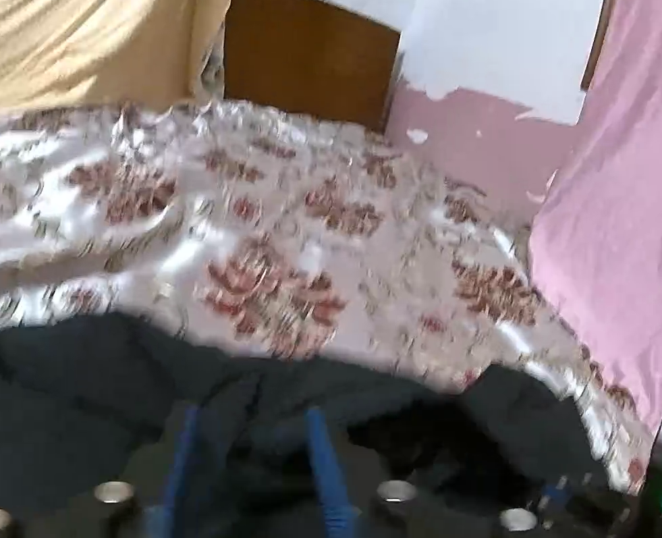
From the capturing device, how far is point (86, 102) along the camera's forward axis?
2.437 feet

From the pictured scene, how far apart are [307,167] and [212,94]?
2.086ft

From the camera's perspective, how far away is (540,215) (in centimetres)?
84.4

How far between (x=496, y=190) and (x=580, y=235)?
493 millimetres

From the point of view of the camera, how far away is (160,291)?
34.5 centimetres

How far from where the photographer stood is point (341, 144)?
122.4cm

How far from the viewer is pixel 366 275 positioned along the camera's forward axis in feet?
1.780

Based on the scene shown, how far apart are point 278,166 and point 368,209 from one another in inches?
10.19

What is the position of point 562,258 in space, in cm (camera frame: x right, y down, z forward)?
(48.7, -3.3, 77.5)

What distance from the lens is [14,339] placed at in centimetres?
18.5

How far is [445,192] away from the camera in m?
1.061

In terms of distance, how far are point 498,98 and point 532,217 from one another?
1.434 feet

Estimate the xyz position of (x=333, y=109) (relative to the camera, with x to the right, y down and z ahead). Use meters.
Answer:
(0.026, -0.621, 1.551)

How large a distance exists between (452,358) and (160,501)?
16.65 inches

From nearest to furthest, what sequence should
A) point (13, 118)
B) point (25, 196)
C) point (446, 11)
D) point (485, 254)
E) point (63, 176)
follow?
point (25, 196) → point (63, 176) → point (13, 118) → point (485, 254) → point (446, 11)

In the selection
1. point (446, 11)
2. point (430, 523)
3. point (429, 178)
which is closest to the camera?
point (430, 523)

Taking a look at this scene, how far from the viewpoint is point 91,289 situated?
30.2 centimetres

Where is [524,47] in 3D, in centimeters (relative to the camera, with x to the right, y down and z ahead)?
(65.7, -71.8, 111.3)

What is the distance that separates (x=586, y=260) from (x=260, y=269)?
673mm

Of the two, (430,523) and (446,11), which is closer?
(430,523)

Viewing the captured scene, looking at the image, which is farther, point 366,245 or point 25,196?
point 366,245

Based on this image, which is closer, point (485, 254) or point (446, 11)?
point (485, 254)

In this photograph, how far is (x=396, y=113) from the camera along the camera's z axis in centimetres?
169.0
